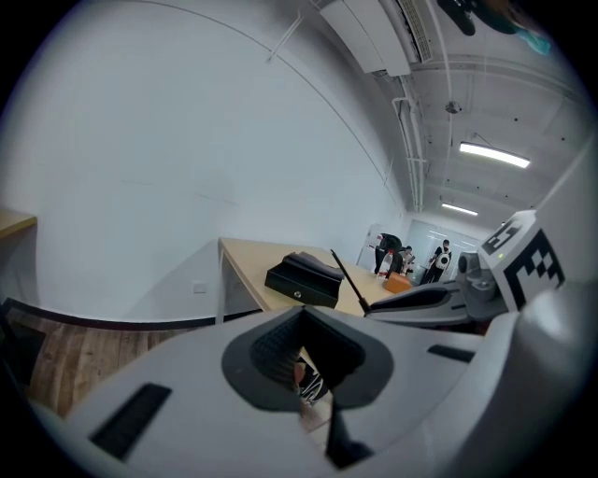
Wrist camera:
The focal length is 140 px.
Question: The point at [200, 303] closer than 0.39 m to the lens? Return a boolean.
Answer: false

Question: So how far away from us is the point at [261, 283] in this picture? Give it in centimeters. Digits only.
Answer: 45.6

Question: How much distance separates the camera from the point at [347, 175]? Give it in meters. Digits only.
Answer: 1.456

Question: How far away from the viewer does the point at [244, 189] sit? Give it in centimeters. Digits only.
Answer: 81.6

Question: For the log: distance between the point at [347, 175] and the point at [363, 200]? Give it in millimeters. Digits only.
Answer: 566

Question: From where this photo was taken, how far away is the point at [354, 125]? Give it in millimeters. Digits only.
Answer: 1302

